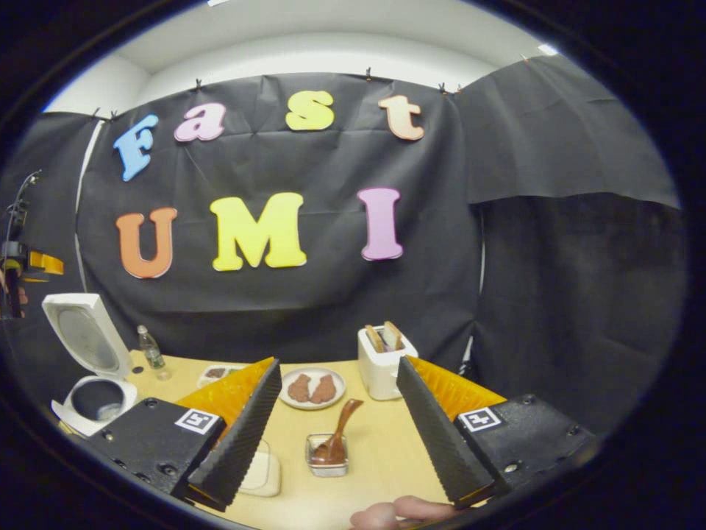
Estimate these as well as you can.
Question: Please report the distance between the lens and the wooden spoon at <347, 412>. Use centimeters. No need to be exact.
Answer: 35cm

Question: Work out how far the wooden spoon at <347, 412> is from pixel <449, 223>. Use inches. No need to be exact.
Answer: 35in

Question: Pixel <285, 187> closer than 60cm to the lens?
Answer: no

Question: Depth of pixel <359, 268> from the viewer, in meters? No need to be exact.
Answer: 0.89m

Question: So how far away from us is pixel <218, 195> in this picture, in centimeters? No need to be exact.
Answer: 76cm

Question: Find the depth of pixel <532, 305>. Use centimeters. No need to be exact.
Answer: 68cm

